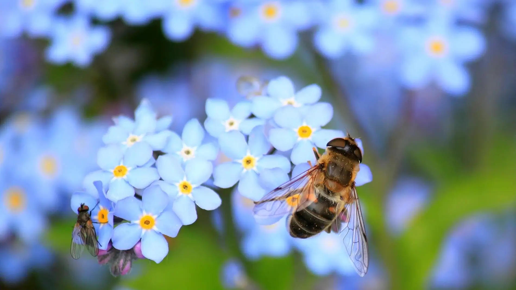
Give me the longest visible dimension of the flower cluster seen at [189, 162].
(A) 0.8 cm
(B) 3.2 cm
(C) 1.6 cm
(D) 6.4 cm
B
